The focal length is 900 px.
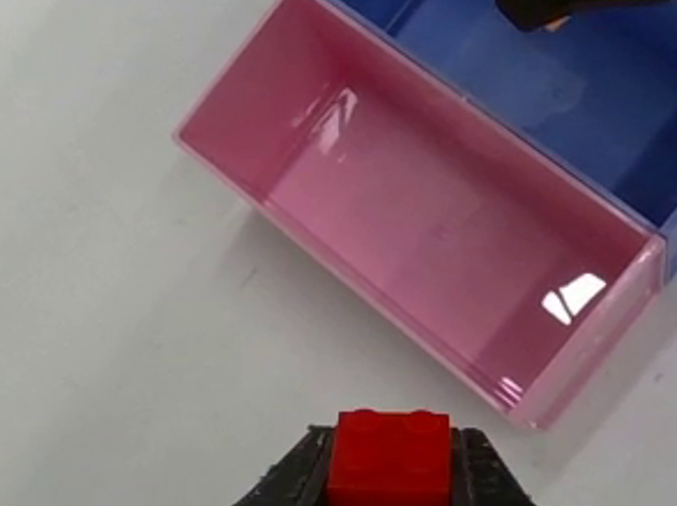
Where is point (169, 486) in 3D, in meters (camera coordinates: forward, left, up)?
(0.389, 0.073, -0.101)

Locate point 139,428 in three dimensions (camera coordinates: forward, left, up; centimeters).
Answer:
(40.1, 8.7, -7.8)

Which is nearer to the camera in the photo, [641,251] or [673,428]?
[641,251]

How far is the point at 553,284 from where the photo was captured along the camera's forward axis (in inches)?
13.75

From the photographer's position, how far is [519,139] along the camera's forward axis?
299mm

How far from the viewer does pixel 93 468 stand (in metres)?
0.40

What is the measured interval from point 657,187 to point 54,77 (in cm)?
29.2

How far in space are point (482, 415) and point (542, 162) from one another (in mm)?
109

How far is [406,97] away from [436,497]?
0.27 m

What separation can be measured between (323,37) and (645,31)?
125 millimetres

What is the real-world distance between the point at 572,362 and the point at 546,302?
2.72 inches

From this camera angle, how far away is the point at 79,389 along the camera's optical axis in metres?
0.42

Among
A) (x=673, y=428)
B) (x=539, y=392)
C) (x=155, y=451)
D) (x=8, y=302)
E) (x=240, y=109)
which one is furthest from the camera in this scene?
(x=8, y=302)

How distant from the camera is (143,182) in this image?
43.0 centimetres

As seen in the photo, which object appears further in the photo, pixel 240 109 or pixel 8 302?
pixel 8 302

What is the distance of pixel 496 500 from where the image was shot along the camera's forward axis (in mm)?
104

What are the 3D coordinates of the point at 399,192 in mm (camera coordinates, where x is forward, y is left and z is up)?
(382, -26, 25)

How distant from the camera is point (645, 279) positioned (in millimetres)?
292

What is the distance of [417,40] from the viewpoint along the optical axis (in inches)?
15.55

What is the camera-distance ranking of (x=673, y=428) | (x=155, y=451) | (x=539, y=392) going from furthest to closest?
(x=155, y=451) > (x=673, y=428) > (x=539, y=392)

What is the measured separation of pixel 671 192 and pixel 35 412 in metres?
0.29

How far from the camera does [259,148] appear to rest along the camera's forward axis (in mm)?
382
